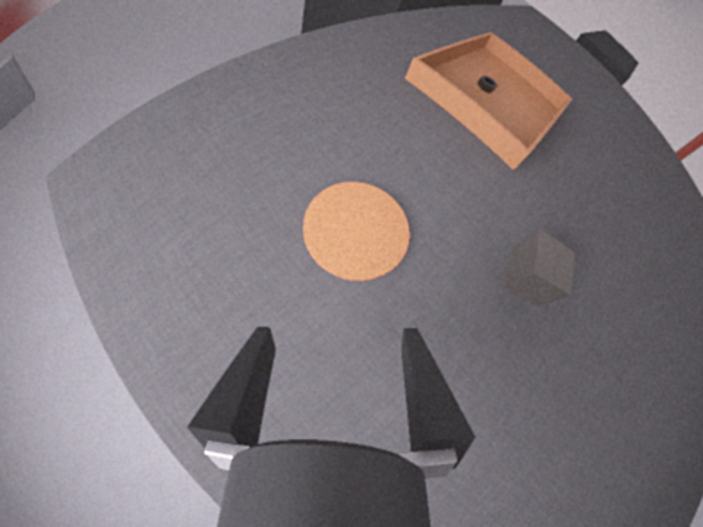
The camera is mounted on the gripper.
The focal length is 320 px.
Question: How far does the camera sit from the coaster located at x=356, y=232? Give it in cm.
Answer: 27.2 centimetres.

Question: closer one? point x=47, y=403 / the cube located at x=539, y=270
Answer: The cube located at x=539, y=270.

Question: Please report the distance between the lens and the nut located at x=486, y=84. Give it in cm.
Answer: 37.0 centimetres.

